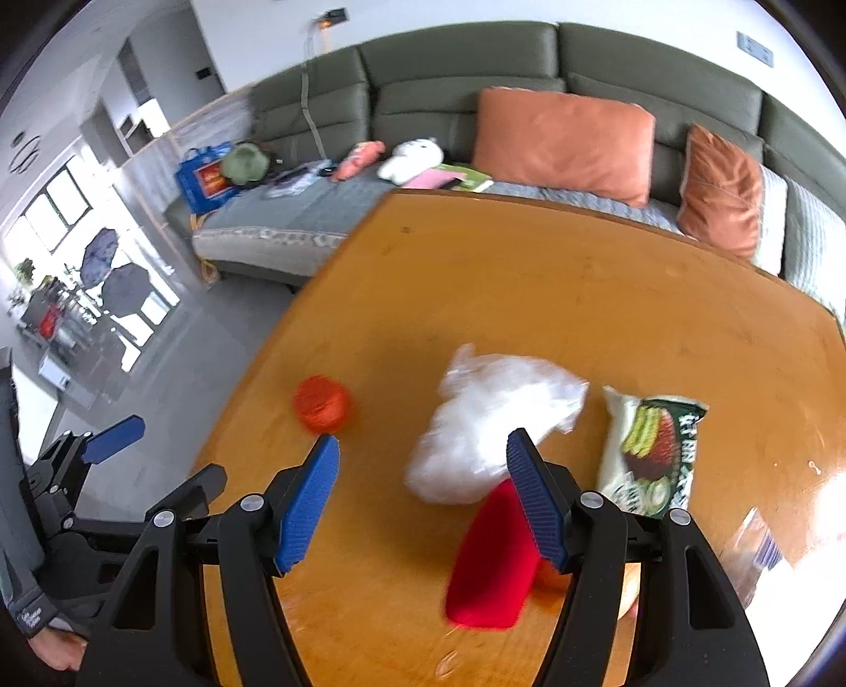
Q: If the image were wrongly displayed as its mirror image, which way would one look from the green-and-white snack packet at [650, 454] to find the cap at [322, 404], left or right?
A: Right
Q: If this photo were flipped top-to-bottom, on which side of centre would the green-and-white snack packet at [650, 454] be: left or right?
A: Right
